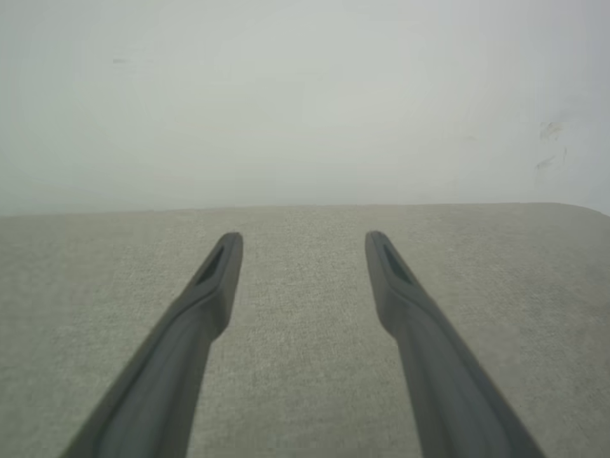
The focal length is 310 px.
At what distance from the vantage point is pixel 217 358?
21.8 centimetres

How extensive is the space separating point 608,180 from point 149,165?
107.9cm

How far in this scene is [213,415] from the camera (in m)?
0.19

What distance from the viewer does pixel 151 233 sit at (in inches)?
13.77

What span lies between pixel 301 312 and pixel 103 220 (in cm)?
27.6

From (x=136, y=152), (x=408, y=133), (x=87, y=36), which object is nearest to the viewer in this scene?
(x=87, y=36)

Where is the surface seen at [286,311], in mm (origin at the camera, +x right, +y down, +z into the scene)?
(-15, 67, 257)

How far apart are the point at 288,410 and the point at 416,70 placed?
0.55m

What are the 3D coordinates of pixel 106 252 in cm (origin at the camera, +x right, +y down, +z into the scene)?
(-19.7, 2.4, 31.2)

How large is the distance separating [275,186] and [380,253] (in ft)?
1.65

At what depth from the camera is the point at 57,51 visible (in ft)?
1.36

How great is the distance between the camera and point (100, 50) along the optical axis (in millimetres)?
423

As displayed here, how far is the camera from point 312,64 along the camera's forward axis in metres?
0.48

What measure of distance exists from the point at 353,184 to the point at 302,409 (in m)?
0.48

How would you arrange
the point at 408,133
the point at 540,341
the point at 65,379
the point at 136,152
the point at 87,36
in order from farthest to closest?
1. the point at 408,133
2. the point at 136,152
3. the point at 87,36
4. the point at 540,341
5. the point at 65,379

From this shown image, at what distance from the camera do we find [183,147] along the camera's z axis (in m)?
0.51

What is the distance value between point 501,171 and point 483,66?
0.805 feet

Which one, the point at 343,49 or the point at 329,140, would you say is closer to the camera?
the point at 343,49

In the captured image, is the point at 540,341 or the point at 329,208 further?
the point at 329,208

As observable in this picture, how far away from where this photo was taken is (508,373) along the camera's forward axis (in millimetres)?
222

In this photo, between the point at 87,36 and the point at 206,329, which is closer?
the point at 206,329

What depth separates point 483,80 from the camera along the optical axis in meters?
0.56

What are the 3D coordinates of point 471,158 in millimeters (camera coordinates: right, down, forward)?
(353, -150, 643)
